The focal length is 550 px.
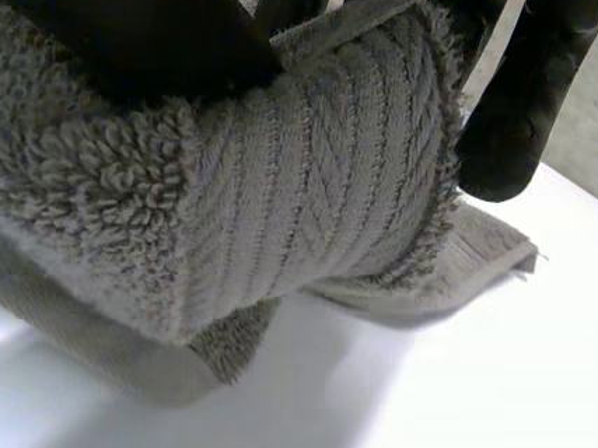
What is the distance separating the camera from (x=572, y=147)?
61.5 centimetres

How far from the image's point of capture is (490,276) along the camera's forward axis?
391 mm

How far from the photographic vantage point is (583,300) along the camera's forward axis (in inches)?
16.54

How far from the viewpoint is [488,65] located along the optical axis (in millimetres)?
630

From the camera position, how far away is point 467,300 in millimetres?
366

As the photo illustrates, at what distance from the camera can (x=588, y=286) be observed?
0.44 m
